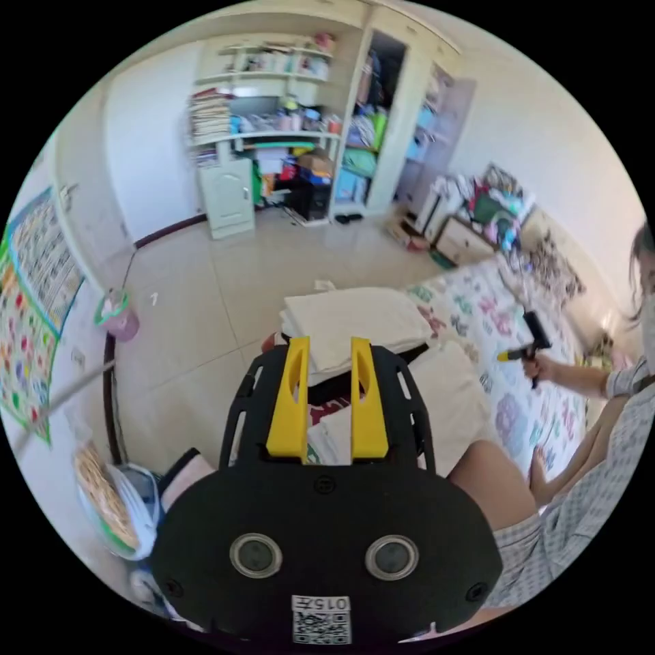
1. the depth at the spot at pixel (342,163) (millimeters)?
1566 millimeters
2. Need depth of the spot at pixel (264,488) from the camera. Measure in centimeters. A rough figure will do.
4 centimeters
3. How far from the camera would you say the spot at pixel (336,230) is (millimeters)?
1914 millimeters
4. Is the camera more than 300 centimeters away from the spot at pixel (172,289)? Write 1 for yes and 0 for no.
0
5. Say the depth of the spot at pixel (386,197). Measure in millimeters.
2072 millimeters
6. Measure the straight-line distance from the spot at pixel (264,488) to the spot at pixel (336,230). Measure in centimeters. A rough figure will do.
221 centimeters
